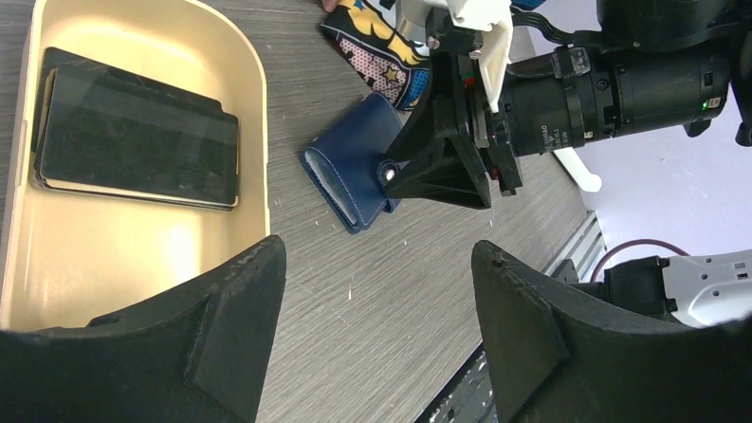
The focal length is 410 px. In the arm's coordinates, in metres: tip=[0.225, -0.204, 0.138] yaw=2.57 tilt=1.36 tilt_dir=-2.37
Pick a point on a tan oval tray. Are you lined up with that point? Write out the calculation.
Tan oval tray: at (98, 251)
Spot straight below the gripper: (220, 289)
Error right in the image ≈ -0.062 m
Error up in the image ≈ 0.010 m
Image right, in the arm's axes = (cos(yaw), sin(yaw)) = (cos(2.57), sin(2.57)) = (-0.841, 0.541)
Image up, in the arm's axes = (-sin(yaw), cos(yaw)) = (-0.541, -0.841)
Move = error right × image right + error up × image up = -0.062 × (-0.841, 0.541) + 0.010 × (-0.541, -0.841) = (0.047, -0.042) m
Target = tip + move = (0.225, -0.204) + (0.047, -0.042) = (0.272, -0.246) m
Length of the move = √(0.047² + (-0.042)²) = 0.063 m
Lined up (within 0.02 m)? 0.063 ≥ 0.02, so no
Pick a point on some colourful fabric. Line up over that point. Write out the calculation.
Colourful fabric: at (385, 57)
Spot straight below the gripper: (220, 289)
Error right in the image ≈ 0.102 m
Error up in the image ≈ 0.209 m
Image right, in the arm's axes = (cos(yaw), sin(yaw)) = (cos(2.57), sin(2.57)) = (-0.841, 0.541)
Image up, in the arm's axes = (-sin(yaw), cos(yaw)) = (-0.541, -0.841)
Move = error right × image right + error up × image up = 0.102 × (-0.841, 0.541) + 0.209 × (-0.541, -0.841) = (-0.199, -0.121) m
Target = tip + move = (0.225, -0.204) + (-0.199, -0.121) = (0.026, -0.325) m
Length of the move = √((-0.199)² + (-0.121)²) = 0.233 m
Lined up before the move (within 0.02 m)? 0.233 ≥ 0.02, so no
